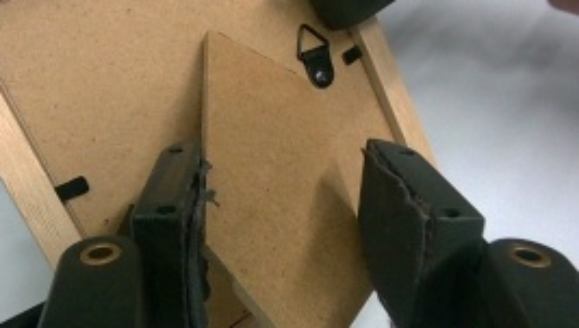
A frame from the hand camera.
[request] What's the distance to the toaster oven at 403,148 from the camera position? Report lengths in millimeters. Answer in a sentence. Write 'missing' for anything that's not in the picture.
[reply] missing
[request] What's the 3D distance the spot at pixel 508,270 to the spot at pixel 541,55? Report lengths in millimeters. Answer in a sentence.
[reply] They're about 228 mm apart.
[request] In this photo, does the spot at pixel 9,240 lie less than 200 mm from the point the shot was taken from? (Y/N)
[reply] Y
[request] Is a brown fibreboard easel stand in the frame? (Y/N)
[reply] Y
